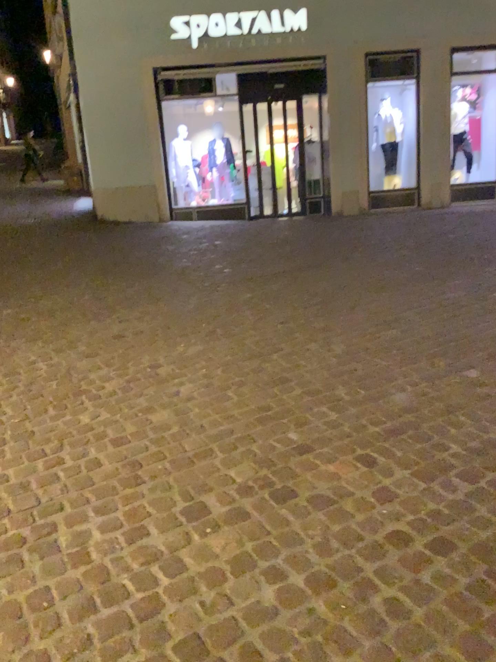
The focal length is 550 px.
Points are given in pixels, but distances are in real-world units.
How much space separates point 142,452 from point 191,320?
72.6 inches

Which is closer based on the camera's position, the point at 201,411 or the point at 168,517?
the point at 168,517

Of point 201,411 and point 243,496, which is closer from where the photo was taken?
point 243,496

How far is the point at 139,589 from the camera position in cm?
170

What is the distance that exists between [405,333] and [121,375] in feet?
6.35

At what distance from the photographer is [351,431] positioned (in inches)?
101

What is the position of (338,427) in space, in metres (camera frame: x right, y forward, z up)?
(0.44, 2.63, -0.49)

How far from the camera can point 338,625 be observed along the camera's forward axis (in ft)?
5.07

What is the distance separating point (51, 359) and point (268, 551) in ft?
7.28

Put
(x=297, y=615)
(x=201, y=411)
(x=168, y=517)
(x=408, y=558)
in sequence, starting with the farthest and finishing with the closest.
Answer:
1. (x=201, y=411)
2. (x=168, y=517)
3. (x=408, y=558)
4. (x=297, y=615)

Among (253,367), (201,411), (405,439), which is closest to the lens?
(405,439)

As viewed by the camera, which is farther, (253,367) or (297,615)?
(253,367)

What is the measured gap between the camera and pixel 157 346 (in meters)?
3.67

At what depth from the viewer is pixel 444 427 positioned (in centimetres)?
260

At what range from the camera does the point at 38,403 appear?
2.95 metres

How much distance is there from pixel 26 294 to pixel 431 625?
4.41 metres

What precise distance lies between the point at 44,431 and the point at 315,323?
6.91 ft

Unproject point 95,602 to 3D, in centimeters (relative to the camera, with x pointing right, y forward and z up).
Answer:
(-46, 165, -84)

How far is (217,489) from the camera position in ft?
7.15

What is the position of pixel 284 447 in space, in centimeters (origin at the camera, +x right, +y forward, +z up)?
(17, 246, -56)

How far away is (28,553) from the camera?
6.12 ft

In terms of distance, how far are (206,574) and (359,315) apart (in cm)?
278

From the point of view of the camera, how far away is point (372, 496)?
2104 mm
